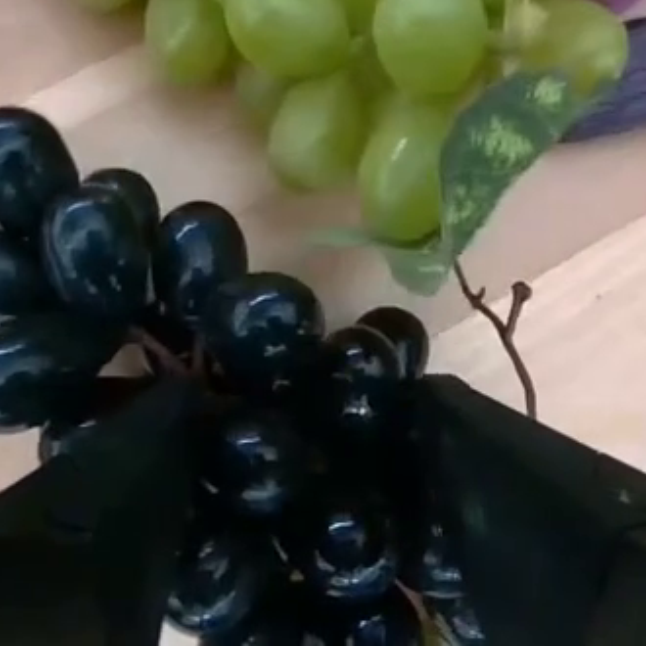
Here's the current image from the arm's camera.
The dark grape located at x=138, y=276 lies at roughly 11 cm from the camera.
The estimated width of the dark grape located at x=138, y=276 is 2 cm.
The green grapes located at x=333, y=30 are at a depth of 12 cm.
